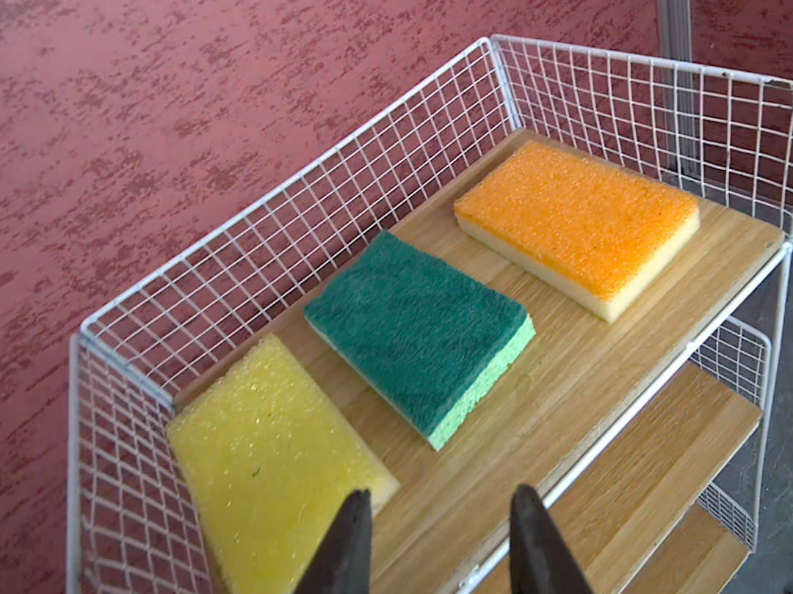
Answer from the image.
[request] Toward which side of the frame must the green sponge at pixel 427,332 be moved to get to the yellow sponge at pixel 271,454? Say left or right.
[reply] left
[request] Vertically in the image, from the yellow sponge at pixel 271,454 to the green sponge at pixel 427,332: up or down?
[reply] up
